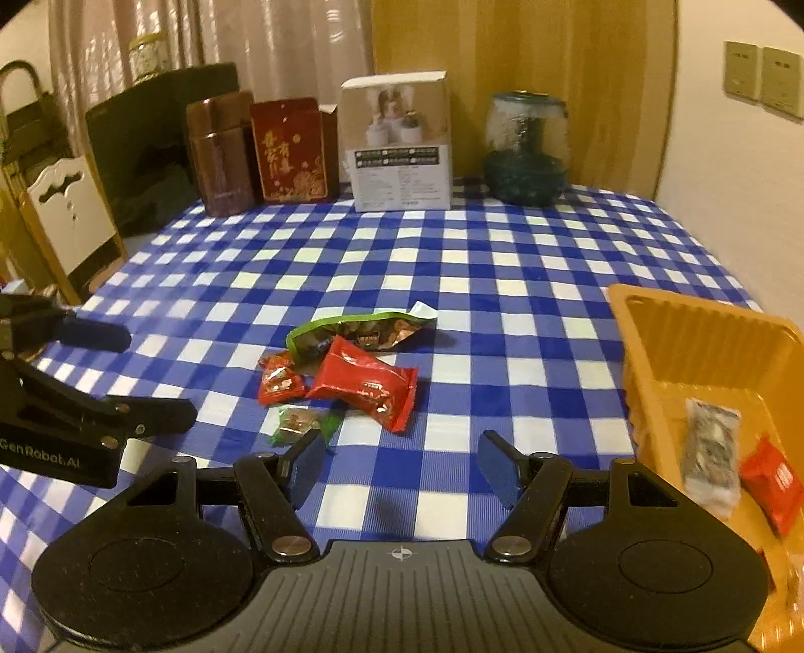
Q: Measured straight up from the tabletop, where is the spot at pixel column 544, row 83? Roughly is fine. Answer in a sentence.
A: Its height is 18cm.
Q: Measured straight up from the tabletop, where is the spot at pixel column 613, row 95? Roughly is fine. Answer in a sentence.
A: It's 18cm up.
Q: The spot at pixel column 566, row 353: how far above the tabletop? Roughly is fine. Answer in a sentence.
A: It's 0cm up.
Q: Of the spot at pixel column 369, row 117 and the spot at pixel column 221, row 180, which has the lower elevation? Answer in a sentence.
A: It's the spot at pixel column 221, row 180.
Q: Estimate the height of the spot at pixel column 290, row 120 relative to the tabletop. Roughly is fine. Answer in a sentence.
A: Its height is 13cm.
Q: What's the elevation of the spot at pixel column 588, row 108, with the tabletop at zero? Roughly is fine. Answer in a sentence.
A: Its height is 15cm.
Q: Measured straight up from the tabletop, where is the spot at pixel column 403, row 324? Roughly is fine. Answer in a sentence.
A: Its height is 2cm.
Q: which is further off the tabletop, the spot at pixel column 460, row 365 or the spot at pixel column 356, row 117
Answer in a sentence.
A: The spot at pixel column 356, row 117 is higher.
